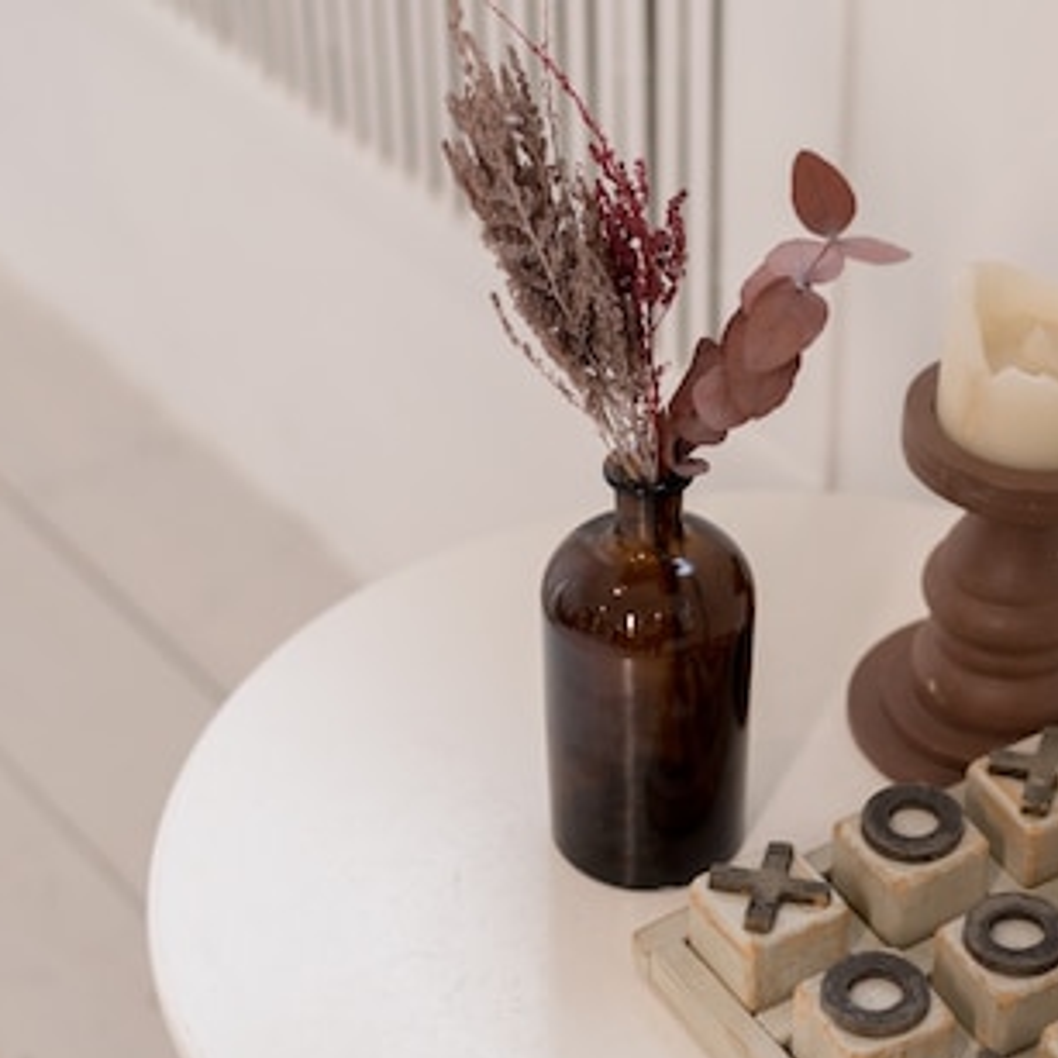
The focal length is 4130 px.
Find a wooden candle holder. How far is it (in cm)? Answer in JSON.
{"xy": [1004, 611], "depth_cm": 145.3}
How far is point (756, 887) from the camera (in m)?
1.369
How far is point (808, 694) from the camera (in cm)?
153.5
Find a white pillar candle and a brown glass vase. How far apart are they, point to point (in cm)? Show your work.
White pillar candle: pixel (1032, 373), depth: about 146.3 cm
Brown glass vase: pixel (646, 687), depth: about 139.1 cm
Offset in the image plane: about 17.4 cm
Depth offset = 146.3 - 139.1 = 7.2 cm
Total distance = sqrt(offset in the image plane^2 + depth offset^2) = sqrt(17.4^2 + 7.2^2) = 18.8 cm
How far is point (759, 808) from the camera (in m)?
1.484
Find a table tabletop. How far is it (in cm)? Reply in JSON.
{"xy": [542, 1011], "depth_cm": 139.1}
